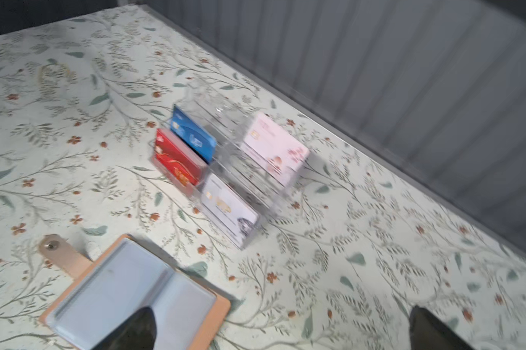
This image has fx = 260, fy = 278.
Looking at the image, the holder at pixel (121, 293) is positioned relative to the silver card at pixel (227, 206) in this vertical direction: down.
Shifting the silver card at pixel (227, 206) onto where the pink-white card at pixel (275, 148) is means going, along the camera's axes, 2.5 inches to the right, 2.8 inches up and 0.1 inches back.
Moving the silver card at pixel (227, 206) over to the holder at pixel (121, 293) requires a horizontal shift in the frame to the left.
